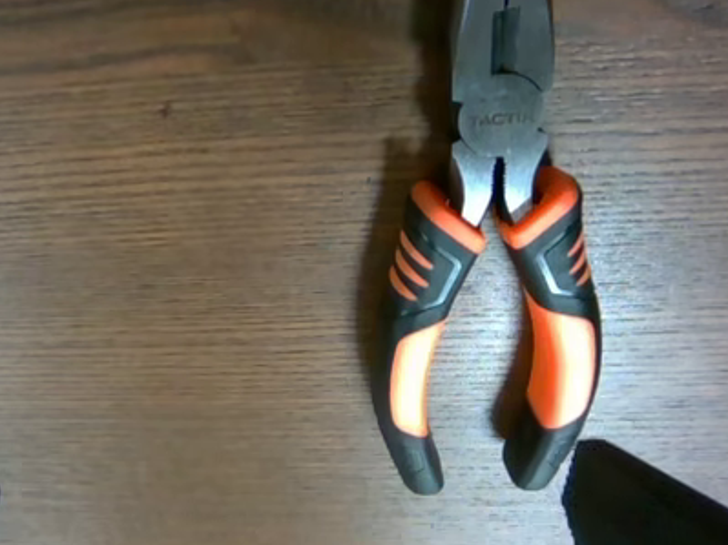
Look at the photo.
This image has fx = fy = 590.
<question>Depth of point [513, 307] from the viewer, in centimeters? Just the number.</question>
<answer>15.8</answer>
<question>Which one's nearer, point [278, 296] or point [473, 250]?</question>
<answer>point [473, 250]</answer>
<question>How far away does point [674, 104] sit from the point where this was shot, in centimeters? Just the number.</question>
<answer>13.3</answer>
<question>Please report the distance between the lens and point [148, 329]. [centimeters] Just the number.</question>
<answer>15.3</answer>
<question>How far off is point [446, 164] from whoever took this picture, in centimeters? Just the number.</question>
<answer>13.5</answer>
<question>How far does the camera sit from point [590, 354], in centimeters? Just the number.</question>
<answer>14.5</answer>
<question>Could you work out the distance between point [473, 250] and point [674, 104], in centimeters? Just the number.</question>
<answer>5.2</answer>
